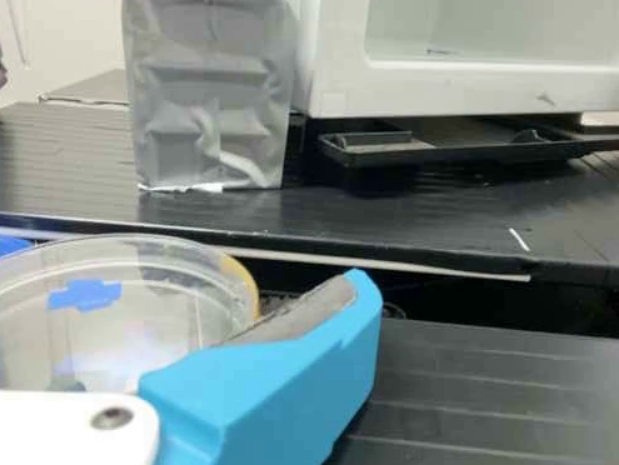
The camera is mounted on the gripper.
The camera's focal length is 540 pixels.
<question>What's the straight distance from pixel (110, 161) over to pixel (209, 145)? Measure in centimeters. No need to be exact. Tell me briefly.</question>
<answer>From pixel (110, 161) to pixel (209, 145) it is 9 cm.</answer>
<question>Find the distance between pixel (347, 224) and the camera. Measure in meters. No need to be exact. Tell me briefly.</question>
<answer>Along the camera's viewing axis, pixel (347, 224) is 0.29 m out.</answer>
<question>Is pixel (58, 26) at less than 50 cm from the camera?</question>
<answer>no</answer>
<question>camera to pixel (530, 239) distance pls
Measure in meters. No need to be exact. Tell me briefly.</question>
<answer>From where the picture was taken, pixel (530, 239) is about 0.29 m away.</answer>
